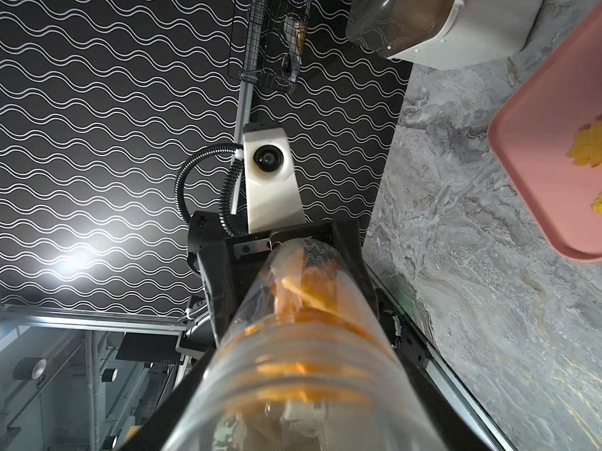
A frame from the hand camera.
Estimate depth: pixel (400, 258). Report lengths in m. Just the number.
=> 0.555
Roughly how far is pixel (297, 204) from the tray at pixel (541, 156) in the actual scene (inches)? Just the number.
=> 12.3
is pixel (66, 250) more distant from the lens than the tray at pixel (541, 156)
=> yes
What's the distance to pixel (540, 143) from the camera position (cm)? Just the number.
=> 30.0
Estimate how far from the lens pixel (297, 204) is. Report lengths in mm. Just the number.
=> 208
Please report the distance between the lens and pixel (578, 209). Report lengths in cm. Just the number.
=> 25.7
